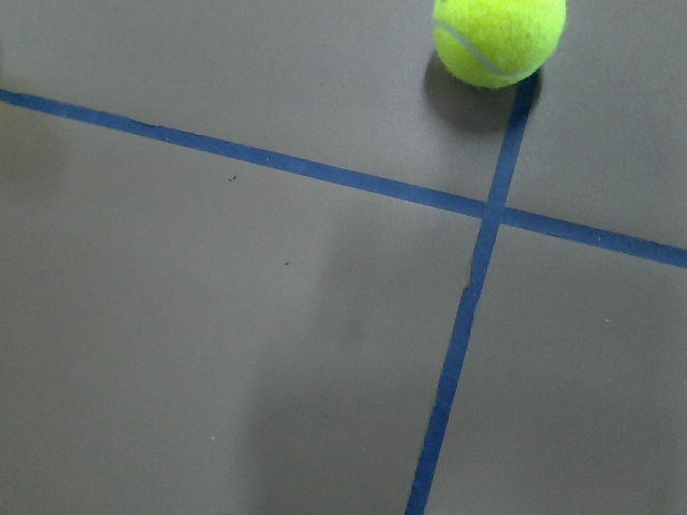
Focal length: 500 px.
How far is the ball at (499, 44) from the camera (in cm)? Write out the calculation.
True size ≈ 6.1 cm
Edge pixels: (435, 44), (556, 44)
Apparent size = 556 − 435 = 121 px
Distance = focal length × true size ÷ apparent size = 500 × 6.1 ÷ 121 = 25.2 cm
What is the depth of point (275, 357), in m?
0.297
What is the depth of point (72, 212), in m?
0.329
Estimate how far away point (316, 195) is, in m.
0.305
